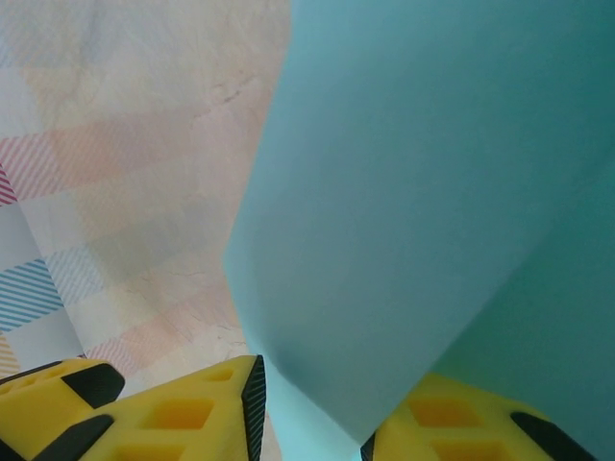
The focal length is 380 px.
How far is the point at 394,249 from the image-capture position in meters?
0.073

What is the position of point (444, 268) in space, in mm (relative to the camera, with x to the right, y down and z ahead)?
(26, 7, 69)

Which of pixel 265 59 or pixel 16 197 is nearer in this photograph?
pixel 265 59

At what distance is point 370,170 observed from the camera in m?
0.073

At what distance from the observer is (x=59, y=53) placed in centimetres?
18.7

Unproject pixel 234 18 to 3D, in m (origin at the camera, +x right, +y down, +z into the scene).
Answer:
(-0.017, -0.053, 0.092)

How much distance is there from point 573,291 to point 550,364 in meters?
0.016

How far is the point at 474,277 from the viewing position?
0.067m

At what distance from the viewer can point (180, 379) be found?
77mm

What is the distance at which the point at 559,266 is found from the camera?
0.061 m

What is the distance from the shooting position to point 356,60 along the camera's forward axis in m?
0.071

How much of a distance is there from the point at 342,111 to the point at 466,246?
0.114ft

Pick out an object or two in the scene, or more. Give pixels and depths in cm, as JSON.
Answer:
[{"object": "paper", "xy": [412, 192], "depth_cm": 6.8}]

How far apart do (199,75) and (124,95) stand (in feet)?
0.193

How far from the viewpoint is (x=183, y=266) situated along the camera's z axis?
171 mm

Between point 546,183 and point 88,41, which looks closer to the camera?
point 546,183

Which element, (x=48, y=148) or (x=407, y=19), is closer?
(x=407, y=19)

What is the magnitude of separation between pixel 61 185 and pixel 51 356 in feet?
1.396
